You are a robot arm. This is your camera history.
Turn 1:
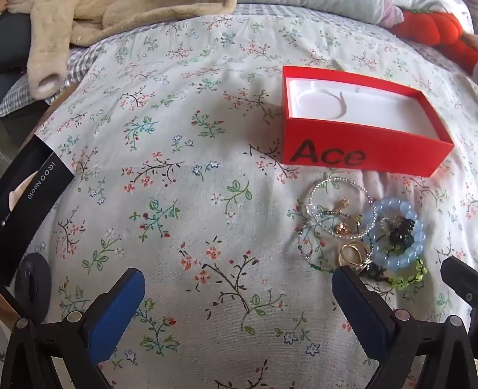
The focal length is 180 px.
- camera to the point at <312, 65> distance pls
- Estimated at 0.331 meters.
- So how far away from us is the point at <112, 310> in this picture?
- The point at <112, 310> sits about 0.069 meters away.
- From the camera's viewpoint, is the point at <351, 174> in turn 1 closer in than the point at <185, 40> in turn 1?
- Yes.
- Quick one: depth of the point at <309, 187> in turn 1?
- It's 0.190 meters away.
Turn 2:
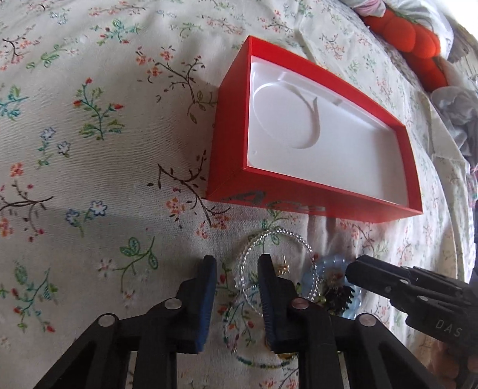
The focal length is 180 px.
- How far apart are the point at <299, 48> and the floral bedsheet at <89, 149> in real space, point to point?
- It comes to 0.266 meters.
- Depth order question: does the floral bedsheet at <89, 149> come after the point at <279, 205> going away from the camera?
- No.
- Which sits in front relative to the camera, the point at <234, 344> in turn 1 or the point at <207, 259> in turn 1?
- The point at <234, 344> in turn 1 is the nearer one.
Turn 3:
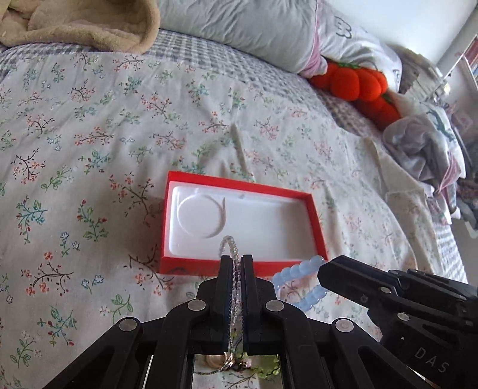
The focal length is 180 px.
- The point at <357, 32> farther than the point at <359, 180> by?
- Looks like 0.122 meters.
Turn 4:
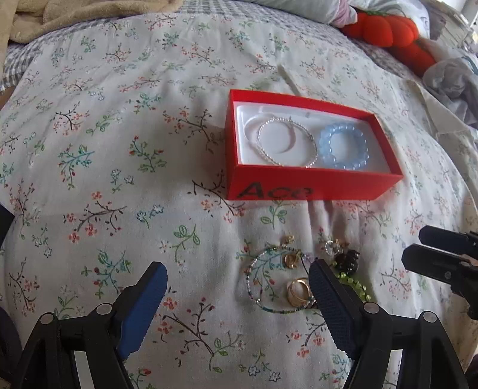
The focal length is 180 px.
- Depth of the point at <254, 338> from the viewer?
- It's about 0.149 meters away.
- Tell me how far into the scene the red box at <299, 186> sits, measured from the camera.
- The camera is 0.189 meters from the red box at <299, 186>.
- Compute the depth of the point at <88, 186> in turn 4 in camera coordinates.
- The point at <88, 186> in turn 4 sits about 0.174 meters away.
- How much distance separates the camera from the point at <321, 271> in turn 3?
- It's roughly 0.141 meters from the lens.
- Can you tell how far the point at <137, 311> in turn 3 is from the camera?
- Maybe 0.178 meters.
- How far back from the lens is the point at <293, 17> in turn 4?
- Roughly 0.496 meters.
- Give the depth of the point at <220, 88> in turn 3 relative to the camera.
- That's 0.399 meters.
